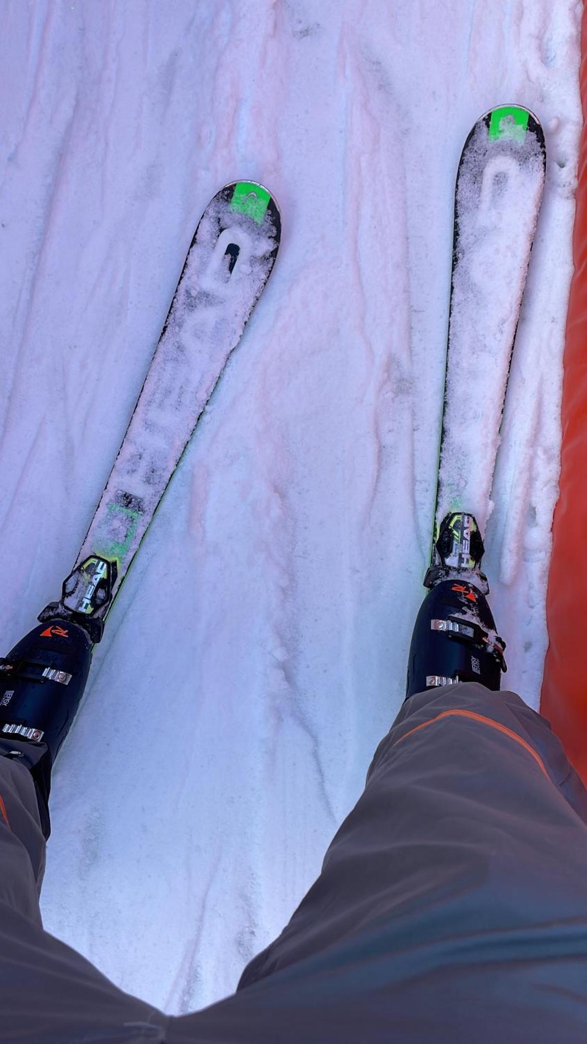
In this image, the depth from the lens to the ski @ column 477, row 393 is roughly 98.5 cm.
